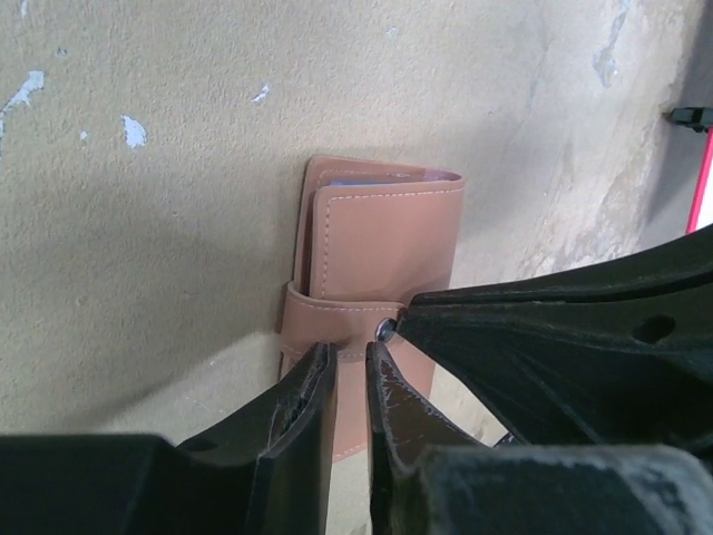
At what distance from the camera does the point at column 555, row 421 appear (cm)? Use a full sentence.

From where the picture was taken, the point at column 555, row 421 is about 14.2 centimetres away.

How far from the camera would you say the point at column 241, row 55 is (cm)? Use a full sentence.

The camera sees the point at column 241, row 55 at a depth of 12.9 centimetres.

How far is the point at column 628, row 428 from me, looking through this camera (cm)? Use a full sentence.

The point at column 628, row 428 has a depth from the camera of 12.8 centimetres.

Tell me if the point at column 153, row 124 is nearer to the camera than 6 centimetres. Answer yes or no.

no

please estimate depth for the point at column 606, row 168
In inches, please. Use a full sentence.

From where the picture was taken, the point at column 606, row 168 is about 12.7 inches away.

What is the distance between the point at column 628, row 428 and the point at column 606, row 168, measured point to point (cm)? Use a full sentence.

The point at column 606, row 168 lies at a distance from the point at column 628, row 428 of about 24.5 centimetres.

